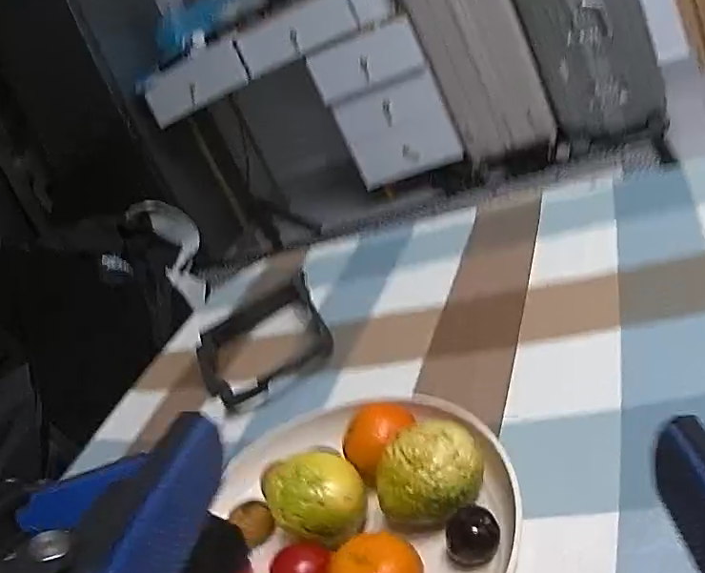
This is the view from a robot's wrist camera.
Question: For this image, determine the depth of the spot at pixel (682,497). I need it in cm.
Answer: Close to 8.5 centimetres.

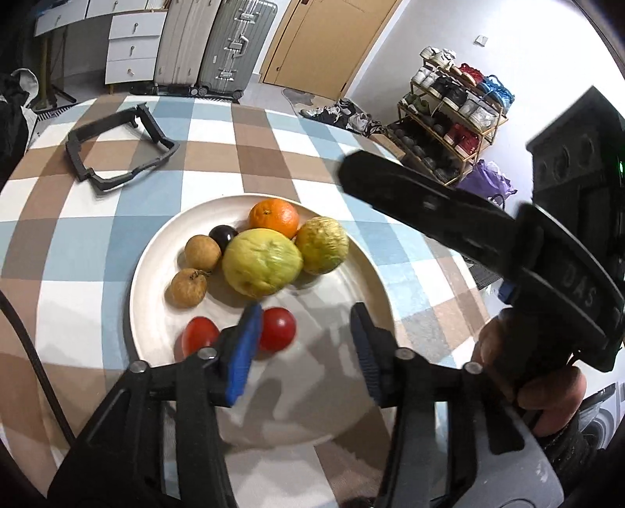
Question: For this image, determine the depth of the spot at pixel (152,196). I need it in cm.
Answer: Close to 19.2 centimetres.

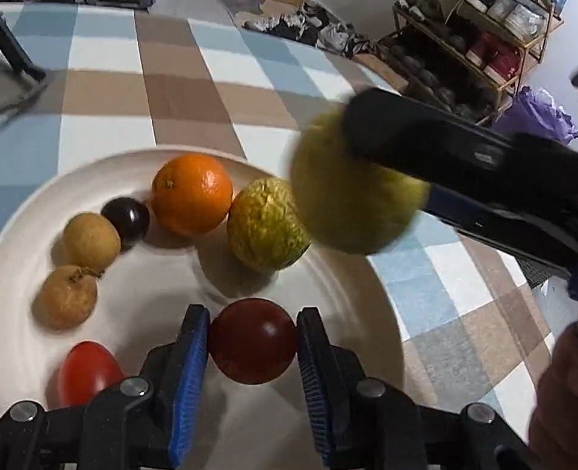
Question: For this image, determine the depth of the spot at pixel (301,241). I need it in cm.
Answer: Close to 18.0 centimetres.

